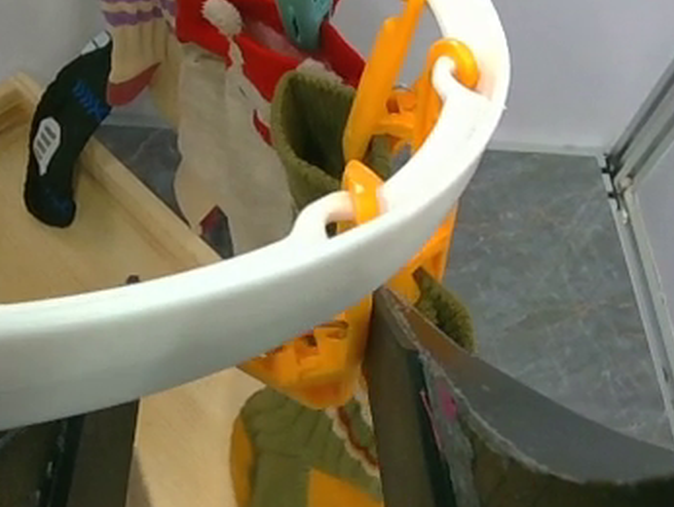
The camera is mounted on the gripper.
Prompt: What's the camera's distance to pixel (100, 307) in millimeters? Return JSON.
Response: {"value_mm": 84}

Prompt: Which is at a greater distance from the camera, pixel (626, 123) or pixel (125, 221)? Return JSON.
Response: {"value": "pixel (626, 123)"}

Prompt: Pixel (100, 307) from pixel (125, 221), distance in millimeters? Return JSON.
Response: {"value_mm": 568}

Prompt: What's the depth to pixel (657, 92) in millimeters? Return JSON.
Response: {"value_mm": 702}

